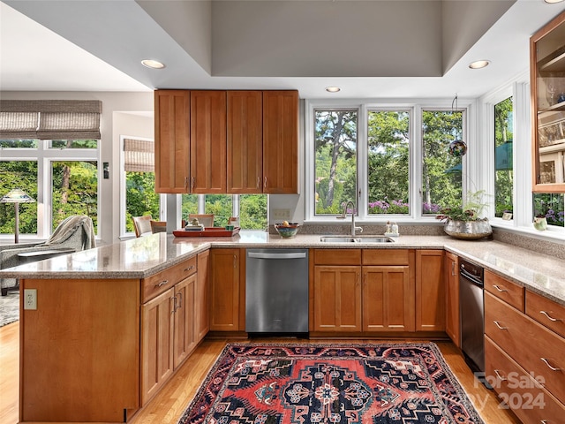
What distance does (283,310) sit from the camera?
2.99 metres

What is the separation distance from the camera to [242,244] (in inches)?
118

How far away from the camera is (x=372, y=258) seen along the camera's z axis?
2957 mm

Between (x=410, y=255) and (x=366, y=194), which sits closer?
(x=410, y=255)

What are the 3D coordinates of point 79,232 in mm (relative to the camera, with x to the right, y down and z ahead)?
(-2654, 272, 4344)

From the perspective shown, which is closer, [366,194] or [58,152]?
[366,194]

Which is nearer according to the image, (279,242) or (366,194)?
(279,242)

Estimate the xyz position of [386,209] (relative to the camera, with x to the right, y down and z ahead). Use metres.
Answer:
(1.17, -0.02, 3.75)

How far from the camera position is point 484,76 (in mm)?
2898

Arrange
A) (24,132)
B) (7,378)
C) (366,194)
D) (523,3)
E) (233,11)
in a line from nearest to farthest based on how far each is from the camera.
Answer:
1. (523,3)
2. (7,378)
3. (233,11)
4. (366,194)
5. (24,132)

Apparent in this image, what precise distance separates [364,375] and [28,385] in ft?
6.78

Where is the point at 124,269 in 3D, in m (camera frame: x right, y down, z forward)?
(-0.89, 0.33, 1.87)

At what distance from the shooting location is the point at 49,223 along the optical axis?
5.29m

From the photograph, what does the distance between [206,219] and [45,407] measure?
2.38 metres

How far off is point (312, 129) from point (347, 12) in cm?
119

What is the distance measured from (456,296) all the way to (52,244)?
183 inches

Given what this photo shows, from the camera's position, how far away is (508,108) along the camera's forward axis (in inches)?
124

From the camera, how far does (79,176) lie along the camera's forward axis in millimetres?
5242

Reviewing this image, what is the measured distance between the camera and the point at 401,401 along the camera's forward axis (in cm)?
208

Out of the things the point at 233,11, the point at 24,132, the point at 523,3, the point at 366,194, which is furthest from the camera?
the point at 24,132

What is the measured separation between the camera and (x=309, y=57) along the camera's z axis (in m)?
2.88

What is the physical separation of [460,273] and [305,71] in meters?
2.11

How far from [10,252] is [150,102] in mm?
2718
